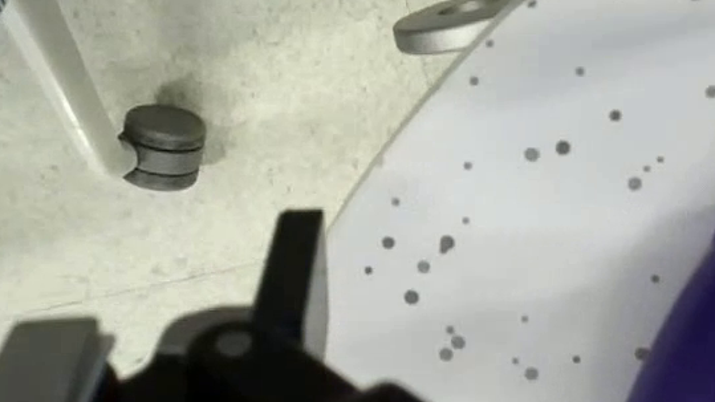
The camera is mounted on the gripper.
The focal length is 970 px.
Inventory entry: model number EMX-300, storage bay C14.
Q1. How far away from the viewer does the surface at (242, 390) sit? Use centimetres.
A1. Around 10.4 centimetres.

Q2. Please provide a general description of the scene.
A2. The view looks down past a dark gripper towards a pale, mottled floor and a white surface with a curved edge and scattered grey spots. A pale leg with a dark grey fitting stands at the upper left, and a silver-grey rounded object is partly visible at the top. Part of a deep purple object appears at the right edge.

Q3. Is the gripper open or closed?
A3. The gripper appears to be open.

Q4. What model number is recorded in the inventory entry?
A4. EMX-300

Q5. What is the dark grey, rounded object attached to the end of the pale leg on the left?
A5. It is a caster wheel.

